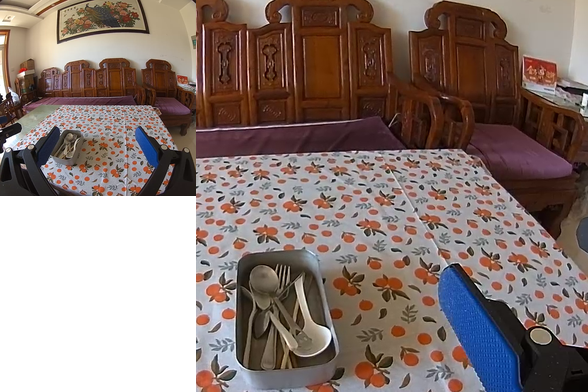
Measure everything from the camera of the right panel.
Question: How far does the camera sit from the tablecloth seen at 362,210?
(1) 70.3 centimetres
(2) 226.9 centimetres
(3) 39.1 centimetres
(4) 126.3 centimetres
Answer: 1

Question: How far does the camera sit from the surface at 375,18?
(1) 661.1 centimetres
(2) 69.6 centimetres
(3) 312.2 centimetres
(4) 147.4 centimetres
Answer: 4

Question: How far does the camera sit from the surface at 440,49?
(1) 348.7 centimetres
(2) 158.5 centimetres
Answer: 2

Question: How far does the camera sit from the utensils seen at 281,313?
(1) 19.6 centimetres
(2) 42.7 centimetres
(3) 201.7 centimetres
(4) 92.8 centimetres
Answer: 2

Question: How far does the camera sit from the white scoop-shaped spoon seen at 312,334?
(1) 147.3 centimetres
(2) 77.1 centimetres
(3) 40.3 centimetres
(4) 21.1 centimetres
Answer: 3

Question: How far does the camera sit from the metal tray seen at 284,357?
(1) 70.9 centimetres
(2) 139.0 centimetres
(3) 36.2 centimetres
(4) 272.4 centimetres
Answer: 3

